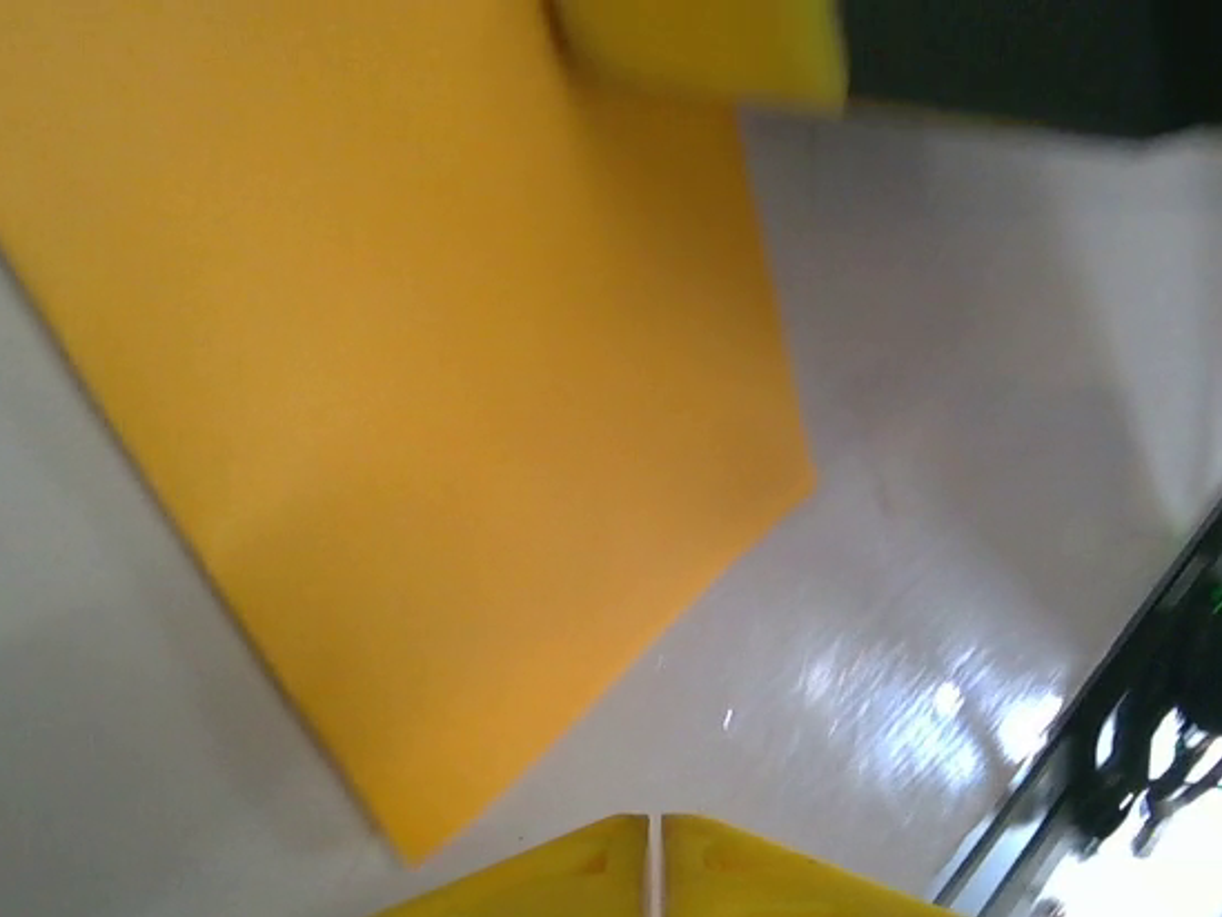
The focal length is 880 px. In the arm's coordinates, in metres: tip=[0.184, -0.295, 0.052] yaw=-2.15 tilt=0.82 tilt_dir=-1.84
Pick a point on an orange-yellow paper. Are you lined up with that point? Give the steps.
Orange-yellow paper: at (408, 299)
Going straight down, the gripper lands at: (454, 746)
Error right in the picture: about -0.002 m
Error up in the picture: about 0.060 m
Picture right, in the arm's axes = (cos(yaw), sin(yaw)) = (cos(-2.15), sin(-2.15)) = (-0.547, -0.837)
Picture up, in the arm's axes = (-sin(yaw), cos(yaw)) = (0.837, -0.547)
Move = error right * picture right + error up * picture up = -0.002 * (-0.547, -0.837) + 0.060 * (0.837, -0.547) = (0.051, -0.031) m
New position = tip + move = (0.184, -0.295) + (0.051, -0.031) = (0.235, -0.326) m
Length of the move = sqrt(0.051^2 + (-0.031)^2) = 0.060 m
Lined up (within 0.02 m)? 0.060 >= 0.02, so no
